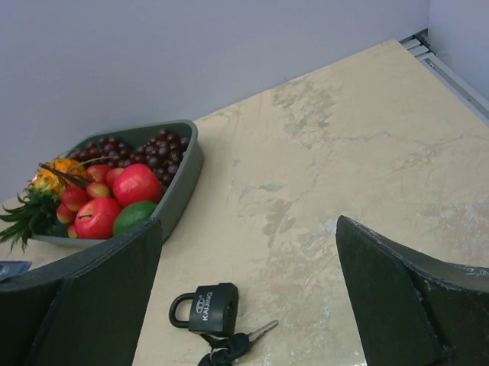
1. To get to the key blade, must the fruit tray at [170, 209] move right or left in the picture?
Right
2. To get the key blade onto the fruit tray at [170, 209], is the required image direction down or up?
Up
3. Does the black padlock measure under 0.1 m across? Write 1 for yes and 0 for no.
1
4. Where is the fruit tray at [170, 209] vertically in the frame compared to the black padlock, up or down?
Up
